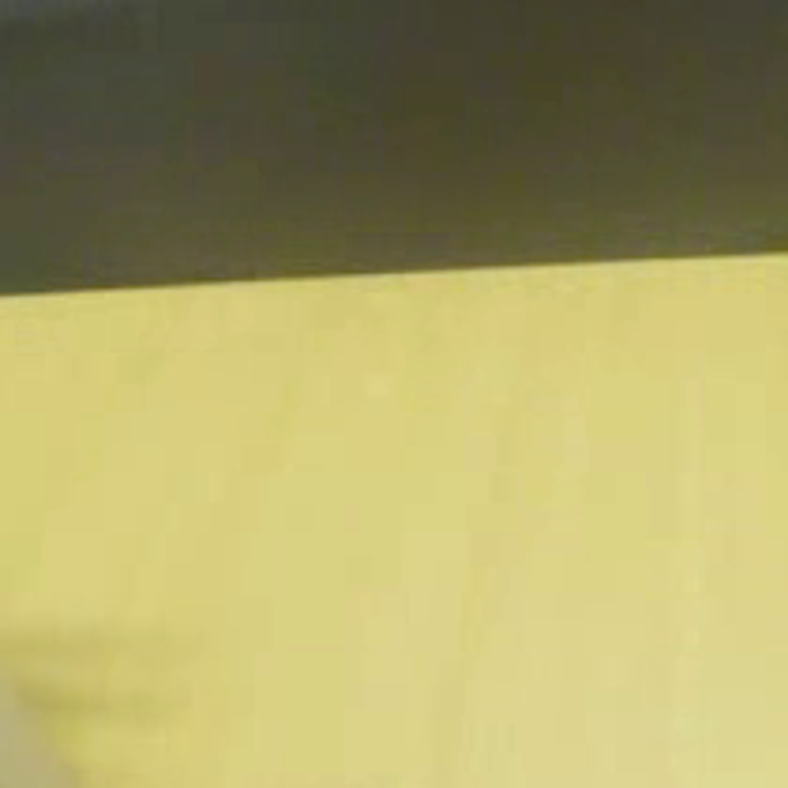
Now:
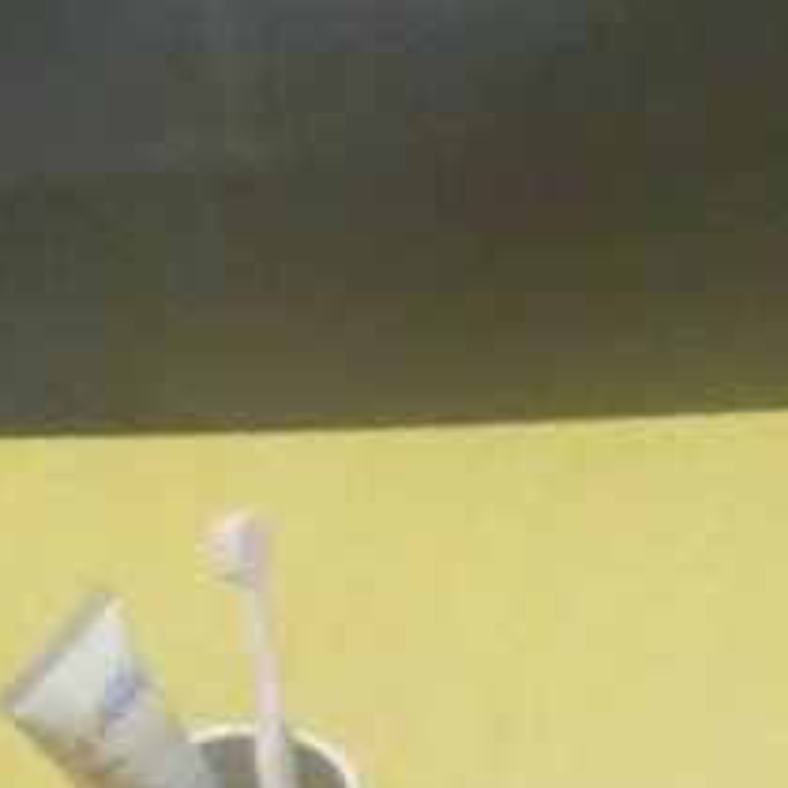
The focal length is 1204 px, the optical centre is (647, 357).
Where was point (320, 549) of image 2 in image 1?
[282, 404]
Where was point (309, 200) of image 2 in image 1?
[268, 40]
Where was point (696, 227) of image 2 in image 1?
[678, 66]
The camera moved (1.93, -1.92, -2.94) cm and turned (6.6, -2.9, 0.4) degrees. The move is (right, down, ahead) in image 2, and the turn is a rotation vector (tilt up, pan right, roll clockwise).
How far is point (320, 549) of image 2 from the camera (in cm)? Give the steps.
Same point in image 1: (282, 404)
Lens distortion: too large to triangulate
Estimated depth ≈ 56.1 cm
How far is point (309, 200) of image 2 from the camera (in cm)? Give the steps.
Same point in image 1: (268, 40)
Lens distortion: too large to triangulate
Estimated depth ≈ 66.5 cm
